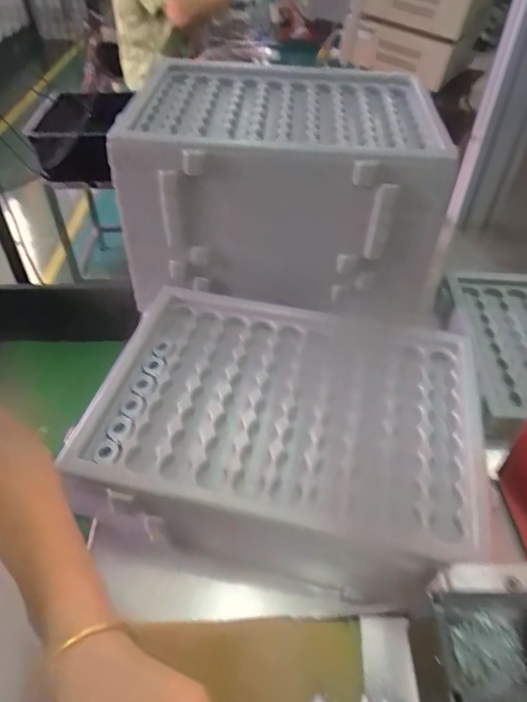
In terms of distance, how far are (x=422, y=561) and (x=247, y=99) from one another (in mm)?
661

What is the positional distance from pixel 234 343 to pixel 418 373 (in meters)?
0.219

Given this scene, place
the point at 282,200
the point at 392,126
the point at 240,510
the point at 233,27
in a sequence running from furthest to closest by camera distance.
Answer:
the point at 233,27, the point at 392,126, the point at 282,200, the point at 240,510

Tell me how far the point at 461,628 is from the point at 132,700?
180 millimetres

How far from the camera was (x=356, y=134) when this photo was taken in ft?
2.049

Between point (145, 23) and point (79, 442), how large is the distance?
6.751 feet

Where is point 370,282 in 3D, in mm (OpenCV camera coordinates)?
(144, -92, 660)

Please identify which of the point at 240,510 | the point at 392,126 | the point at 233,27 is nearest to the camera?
the point at 240,510

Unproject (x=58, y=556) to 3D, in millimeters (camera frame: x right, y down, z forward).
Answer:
(-127, 127, 302)

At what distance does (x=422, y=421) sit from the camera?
51.9 centimetres

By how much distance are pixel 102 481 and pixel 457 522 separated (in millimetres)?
322

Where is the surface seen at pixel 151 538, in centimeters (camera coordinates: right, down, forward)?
(-11.0, 18.4, 47.9)

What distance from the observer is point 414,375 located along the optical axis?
0.562m

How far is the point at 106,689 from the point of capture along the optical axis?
23.9 cm

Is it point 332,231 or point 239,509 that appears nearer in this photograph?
point 239,509

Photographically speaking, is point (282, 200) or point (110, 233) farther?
point (110, 233)

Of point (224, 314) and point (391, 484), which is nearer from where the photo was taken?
point (391, 484)

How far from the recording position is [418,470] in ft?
1.549

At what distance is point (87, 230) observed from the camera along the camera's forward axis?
2.279 m

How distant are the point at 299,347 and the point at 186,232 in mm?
210

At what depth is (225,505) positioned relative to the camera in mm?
434

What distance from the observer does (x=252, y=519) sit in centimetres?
42.9

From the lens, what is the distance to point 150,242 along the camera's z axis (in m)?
0.653
